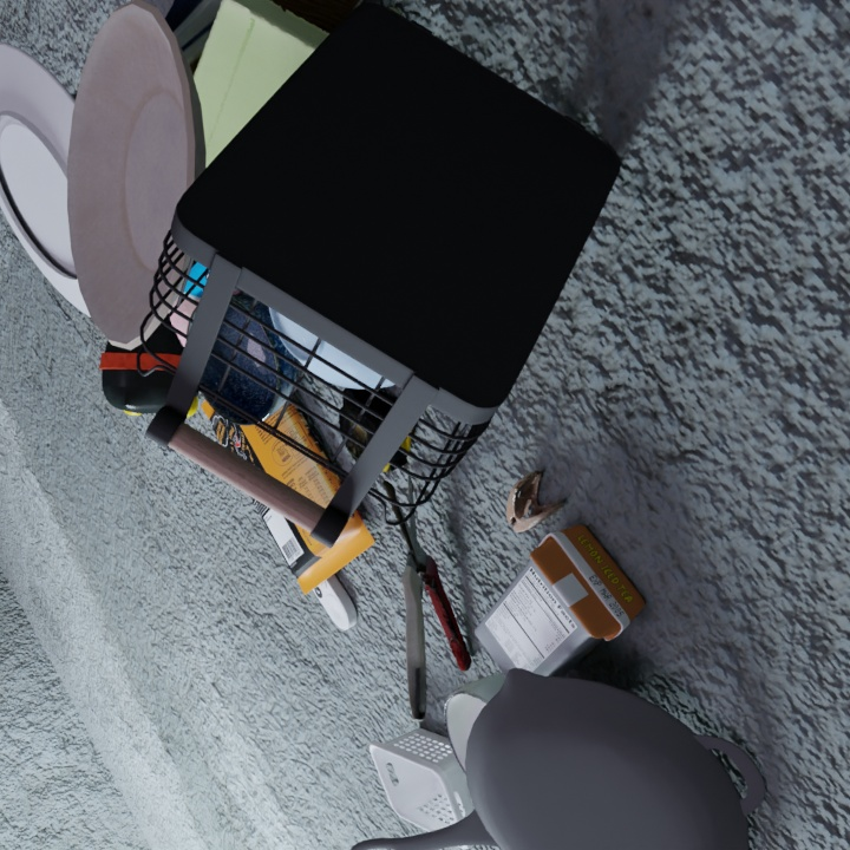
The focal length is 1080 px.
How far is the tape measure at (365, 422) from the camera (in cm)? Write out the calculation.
Edge pixels: (385, 387), (385, 473)
True size across the line of sight ≈ 6.8 cm
Apparent size = 473 - 387 = 86 px
Depth = focal length · true size / apparent size = 1080 · 6.8 / 86 = 85.4 cm
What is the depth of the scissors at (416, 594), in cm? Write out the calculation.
Edge pixels: (393, 486), (420, 720)
True size across the line of sight ≈ 18.0 cm
Apparent size = √((420 - 393)² + (720 - 486)²) = 236 px
Depth = focal length · true size / apparent size = 1080 · 18.0 / 236 = 82.4 cm
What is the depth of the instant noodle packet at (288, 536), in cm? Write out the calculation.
Edge pixels: (203, 398), (311, 590)
True size across the line of sight ≈ 20.9 cm
Apparent size = √((311 - 203)² + (590 - 398)²) = 220 px
Depth = focal length · true size / apparent size = 1080 · 20.9 / 220 = 102.6 cm
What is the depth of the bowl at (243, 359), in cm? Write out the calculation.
Edge pixels: (267, 306), (225, 419)
True size across the line of sight ≈ 10.4 cm
Apparent size = √((267 - 225)² + (419 - 306)²) = 121 px
Depth = focal length · true size / apparent size = 1080 · 10.4 / 121 = 92.8 cm
